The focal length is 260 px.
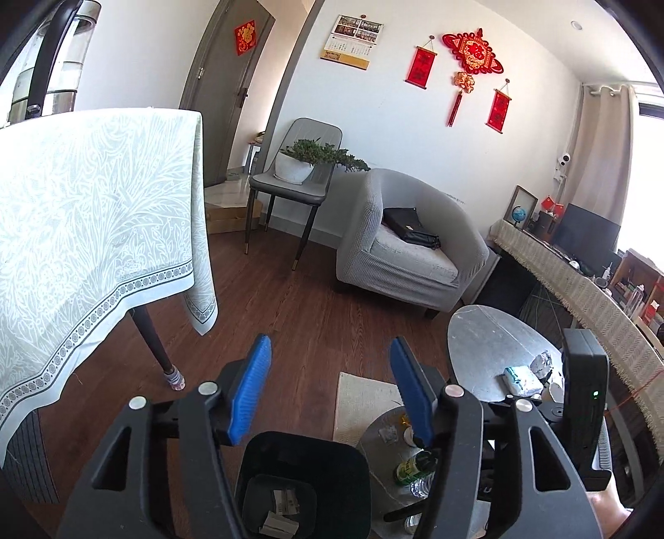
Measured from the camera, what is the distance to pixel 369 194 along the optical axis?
1054 millimetres

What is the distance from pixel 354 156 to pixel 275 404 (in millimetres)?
1329

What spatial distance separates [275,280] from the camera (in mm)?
1268

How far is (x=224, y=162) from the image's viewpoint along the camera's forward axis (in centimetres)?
236.3

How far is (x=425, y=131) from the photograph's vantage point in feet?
4.546

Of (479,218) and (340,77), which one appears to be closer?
(340,77)

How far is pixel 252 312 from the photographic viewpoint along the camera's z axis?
3.339 feet

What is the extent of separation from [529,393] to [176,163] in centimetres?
61.0

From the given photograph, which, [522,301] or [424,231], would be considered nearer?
[424,231]

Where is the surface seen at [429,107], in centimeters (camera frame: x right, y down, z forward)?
(64.4, -108.7, 130.0)

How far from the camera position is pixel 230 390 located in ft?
0.245

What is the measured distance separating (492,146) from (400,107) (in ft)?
2.310

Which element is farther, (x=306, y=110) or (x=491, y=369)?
(x=306, y=110)

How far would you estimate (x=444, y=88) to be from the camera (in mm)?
1217

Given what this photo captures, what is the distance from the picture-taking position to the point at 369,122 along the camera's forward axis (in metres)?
1.408

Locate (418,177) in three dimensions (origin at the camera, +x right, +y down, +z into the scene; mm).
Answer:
(584, -647, 1534)

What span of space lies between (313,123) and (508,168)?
4.613 feet
